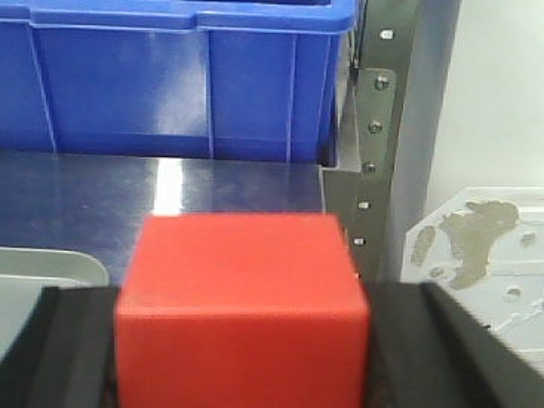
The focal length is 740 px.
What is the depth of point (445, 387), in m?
0.088
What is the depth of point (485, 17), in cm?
75.8
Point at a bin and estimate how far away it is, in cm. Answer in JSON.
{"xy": [197, 48], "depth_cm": 55.2}
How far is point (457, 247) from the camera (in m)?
0.876
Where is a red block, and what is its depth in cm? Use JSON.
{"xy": [243, 307], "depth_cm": 9.1}
